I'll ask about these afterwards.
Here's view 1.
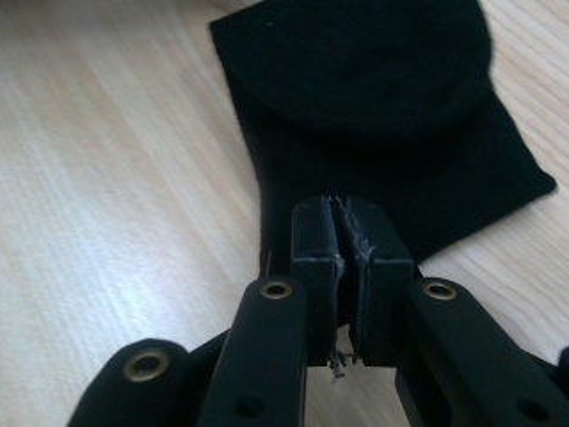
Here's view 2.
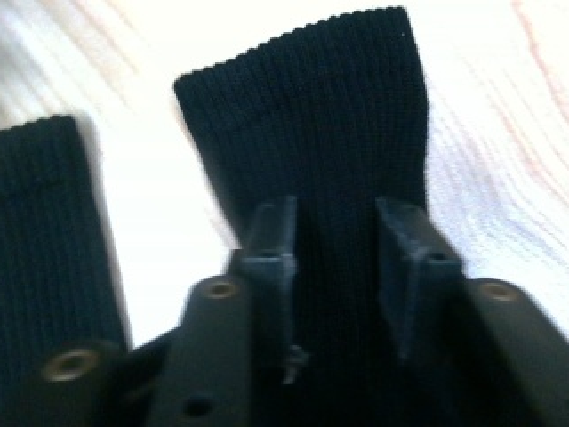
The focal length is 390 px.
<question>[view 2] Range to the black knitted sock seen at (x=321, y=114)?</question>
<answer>9.6 cm</answer>
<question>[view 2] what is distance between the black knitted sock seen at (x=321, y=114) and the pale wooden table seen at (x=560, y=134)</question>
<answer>7.8 cm</answer>
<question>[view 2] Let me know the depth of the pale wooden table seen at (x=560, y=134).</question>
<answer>11.5 cm</answer>
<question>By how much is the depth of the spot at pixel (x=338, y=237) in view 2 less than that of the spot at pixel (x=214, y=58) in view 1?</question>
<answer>5.0 cm</answer>
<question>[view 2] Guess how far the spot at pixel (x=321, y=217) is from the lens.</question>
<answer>9.4 cm</answer>
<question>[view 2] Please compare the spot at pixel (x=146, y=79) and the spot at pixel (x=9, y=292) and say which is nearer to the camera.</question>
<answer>the spot at pixel (x=9, y=292)</answer>
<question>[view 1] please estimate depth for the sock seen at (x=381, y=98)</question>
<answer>11.2 cm</answer>
